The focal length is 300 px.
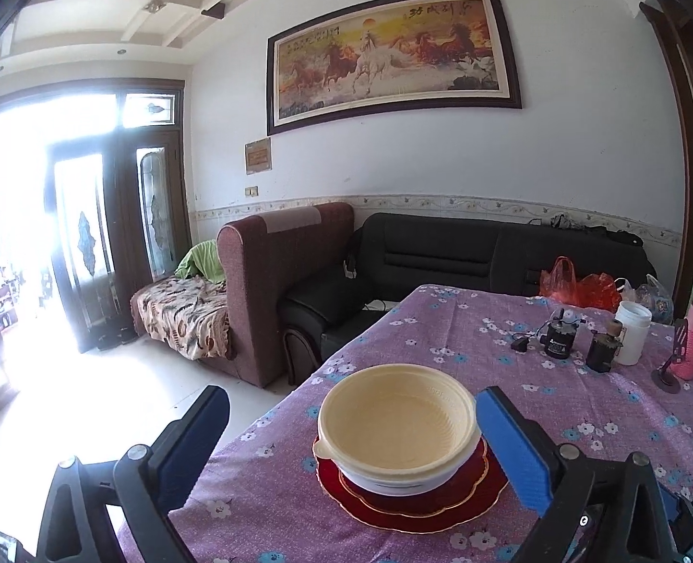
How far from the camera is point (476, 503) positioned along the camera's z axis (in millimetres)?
184

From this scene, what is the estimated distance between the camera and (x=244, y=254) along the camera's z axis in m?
1.26

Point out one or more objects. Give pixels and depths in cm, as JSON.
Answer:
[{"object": "cream bowl", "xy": [397, 422], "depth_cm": 28.2}, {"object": "brownish-red armchair", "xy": [277, 285], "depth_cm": 146.7}, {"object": "dark sofa", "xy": [450, 261], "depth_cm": 153.8}, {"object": "white bowl", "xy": [402, 485], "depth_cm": 17.6}]

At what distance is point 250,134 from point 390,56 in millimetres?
1390

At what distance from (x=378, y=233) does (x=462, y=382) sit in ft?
4.64

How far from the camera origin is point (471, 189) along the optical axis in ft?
5.32

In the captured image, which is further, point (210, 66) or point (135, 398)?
point (210, 66)

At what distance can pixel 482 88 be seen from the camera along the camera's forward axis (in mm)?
1364

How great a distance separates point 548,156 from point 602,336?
56.69 inches

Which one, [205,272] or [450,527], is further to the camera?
[205,272]

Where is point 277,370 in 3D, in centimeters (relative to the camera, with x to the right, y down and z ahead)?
(-38.8, 49.6, 157.2)

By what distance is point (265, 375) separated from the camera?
150.8 cm

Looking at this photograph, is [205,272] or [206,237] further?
[206,237]

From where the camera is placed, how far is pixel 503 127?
1.40 m

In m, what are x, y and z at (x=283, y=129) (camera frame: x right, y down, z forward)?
(-0.506, -1.231, 2.123)

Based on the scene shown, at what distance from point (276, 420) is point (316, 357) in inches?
43.76

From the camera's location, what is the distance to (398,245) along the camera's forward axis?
1686 mm

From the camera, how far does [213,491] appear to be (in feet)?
0.74
